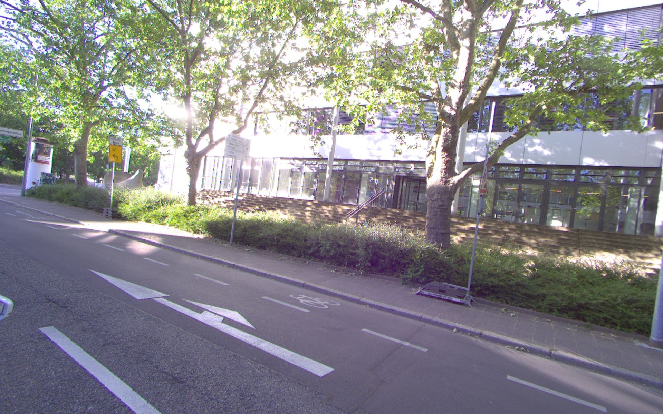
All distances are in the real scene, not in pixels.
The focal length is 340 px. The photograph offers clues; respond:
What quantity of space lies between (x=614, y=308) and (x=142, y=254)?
10.4 metres

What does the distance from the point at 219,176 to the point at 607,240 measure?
1167 inches

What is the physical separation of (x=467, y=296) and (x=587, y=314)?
216cm

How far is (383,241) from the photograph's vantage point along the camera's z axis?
29.0 ft

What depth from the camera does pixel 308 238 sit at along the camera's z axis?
10380 mm

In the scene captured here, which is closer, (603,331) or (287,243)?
(603,331)

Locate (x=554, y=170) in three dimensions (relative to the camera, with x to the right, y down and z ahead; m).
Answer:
(14.18, -2.80, 21.80)

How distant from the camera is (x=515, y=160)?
1870 centimetres

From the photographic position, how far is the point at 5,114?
124 feet

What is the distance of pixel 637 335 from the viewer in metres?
6.05

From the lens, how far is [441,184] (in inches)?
339

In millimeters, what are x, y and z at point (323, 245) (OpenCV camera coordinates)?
(-259, 791, 9619)

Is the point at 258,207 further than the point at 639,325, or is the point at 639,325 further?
the point at 258,207

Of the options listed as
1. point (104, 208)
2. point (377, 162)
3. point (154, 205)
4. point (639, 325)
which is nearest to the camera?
point (639, 325)

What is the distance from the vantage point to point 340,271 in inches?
360

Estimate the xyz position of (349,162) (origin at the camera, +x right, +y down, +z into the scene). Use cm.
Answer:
(142, -450, 2978)

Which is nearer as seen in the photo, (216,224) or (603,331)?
(603,331)

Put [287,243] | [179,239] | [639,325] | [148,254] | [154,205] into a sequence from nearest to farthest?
[639,325] → [148,254] → [287,243] → [179,239] → [154,205]

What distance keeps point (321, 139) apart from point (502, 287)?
8337 mm

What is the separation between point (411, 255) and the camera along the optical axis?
836 cm

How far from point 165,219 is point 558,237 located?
1576 cm

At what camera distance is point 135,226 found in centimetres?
1364

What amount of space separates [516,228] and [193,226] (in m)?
13.2
